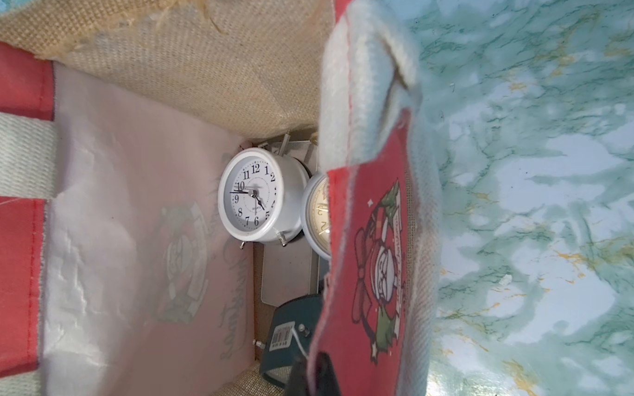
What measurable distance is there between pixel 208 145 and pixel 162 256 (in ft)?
0.34

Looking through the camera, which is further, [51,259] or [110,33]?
[51,259]

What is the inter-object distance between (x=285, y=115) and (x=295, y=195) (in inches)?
2.68

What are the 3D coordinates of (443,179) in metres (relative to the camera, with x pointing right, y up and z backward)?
(0.117, 0.016, -0.299)

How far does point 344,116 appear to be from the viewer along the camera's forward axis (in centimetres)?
8.0

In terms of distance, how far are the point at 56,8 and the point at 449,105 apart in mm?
294

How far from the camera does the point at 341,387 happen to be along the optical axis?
0.08 m

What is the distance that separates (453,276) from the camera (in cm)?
29.2

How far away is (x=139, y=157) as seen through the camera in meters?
0.21

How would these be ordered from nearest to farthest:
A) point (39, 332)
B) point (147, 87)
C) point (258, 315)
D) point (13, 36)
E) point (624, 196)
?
point (13, 36), point (39, 332), point (147, 87), point (624, 196), point (258, 315)

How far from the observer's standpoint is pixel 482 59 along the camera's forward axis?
11.67 inches

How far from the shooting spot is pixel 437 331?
0.958 ft

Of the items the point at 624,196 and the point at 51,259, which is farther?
the point at 624,196

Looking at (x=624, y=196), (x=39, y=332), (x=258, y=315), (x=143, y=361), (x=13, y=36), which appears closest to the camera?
(x=13, y=36)

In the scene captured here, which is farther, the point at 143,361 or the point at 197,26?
the point at 143,361

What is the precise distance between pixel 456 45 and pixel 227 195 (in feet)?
0.83

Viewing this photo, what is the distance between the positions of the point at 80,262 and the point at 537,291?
343 millimetres

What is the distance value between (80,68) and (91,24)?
4.3 cm

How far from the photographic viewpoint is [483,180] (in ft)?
0.95

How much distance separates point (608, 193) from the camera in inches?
10.43

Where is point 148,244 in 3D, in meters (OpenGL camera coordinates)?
(-0.126, -0.033, -0.225)

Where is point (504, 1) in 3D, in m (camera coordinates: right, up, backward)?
(0.169, 0.167, -0.294)

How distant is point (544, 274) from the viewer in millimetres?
273
